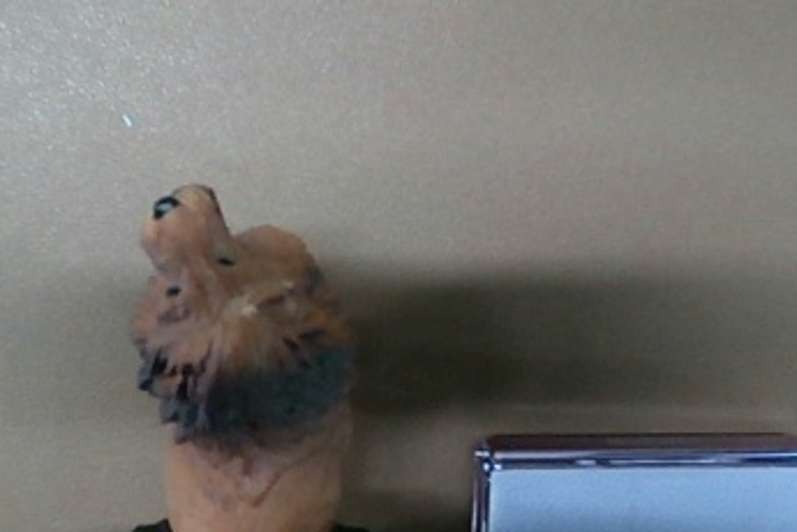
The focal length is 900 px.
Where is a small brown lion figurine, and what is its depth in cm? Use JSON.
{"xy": [243, 338], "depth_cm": 12.5}
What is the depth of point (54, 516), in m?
0.19
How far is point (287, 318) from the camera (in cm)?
12.8
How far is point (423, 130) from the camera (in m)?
0.19
